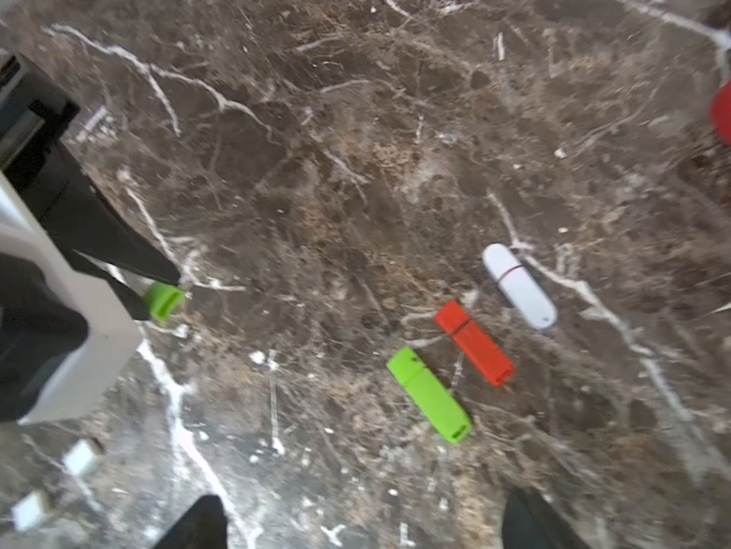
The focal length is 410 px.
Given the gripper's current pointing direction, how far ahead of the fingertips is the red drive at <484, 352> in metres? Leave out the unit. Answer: 0.143
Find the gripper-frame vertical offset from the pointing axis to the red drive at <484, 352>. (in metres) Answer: down 0.060
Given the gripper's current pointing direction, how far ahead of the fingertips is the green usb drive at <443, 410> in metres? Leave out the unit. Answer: 0.123
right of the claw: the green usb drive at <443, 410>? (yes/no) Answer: Yes
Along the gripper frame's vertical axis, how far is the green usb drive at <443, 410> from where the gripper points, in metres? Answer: down 0.085
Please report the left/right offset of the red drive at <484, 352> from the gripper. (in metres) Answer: right 0.069
